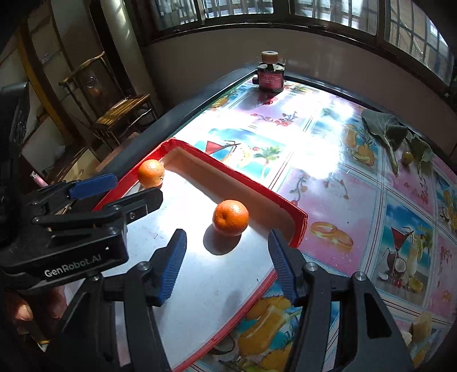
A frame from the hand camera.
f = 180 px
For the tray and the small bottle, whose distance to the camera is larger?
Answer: small bottle
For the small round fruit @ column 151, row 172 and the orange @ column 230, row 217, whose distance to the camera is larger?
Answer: small round fruit
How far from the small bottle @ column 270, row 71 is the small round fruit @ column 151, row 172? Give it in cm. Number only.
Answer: 29.2
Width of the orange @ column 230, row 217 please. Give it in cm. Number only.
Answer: 3.3
